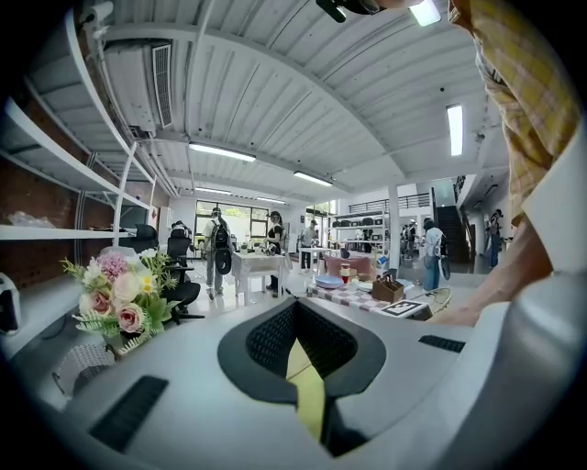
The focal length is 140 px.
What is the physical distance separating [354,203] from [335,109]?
4.573 m

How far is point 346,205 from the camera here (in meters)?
5.689

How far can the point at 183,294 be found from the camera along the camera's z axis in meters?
1.150

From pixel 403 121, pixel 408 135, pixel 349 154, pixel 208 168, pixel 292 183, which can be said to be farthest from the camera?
pixel 292 183

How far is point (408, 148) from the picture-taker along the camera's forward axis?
210.2cm

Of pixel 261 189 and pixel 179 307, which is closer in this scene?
pixel 179 307

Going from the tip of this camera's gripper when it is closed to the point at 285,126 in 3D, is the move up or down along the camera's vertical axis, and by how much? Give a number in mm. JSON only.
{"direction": "up", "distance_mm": 1986}

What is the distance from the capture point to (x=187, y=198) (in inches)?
173.24

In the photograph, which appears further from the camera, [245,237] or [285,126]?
[245,237]

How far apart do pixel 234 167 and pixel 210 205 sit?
2.164m

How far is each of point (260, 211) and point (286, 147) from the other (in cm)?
300.1

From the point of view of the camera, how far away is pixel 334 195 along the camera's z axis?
17.046 ft

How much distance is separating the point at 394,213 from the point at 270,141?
13.093 ft

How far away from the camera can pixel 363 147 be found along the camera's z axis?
2574 mm

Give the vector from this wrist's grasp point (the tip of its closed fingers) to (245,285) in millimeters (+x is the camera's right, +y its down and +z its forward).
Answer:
(-670, 624, 1574)

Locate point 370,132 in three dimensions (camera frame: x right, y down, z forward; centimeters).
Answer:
(123.0, -167.9, 187.0)

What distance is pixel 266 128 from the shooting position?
85.46 inches

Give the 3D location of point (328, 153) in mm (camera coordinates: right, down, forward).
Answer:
(762, -1868, 2980)

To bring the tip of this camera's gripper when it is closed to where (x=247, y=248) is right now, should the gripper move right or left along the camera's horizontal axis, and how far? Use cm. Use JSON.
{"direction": "left", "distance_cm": 77.5}

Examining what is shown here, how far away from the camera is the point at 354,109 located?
1.603 m

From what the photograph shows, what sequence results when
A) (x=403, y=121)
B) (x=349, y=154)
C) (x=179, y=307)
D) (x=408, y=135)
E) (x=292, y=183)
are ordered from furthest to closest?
(x=292, y=183), (x=349, y=154), (x=408, y=135), (x=403, y=121), (x=179, y=307)

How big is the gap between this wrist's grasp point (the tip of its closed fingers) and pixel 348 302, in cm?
89.8

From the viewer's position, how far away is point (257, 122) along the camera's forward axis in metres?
2.014

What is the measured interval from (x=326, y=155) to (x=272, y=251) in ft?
8.469

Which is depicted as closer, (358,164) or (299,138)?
(299,138)

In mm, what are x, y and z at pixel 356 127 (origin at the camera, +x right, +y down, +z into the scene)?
(1071, -1897, 2026)

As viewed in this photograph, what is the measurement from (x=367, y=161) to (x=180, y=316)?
4.555 m
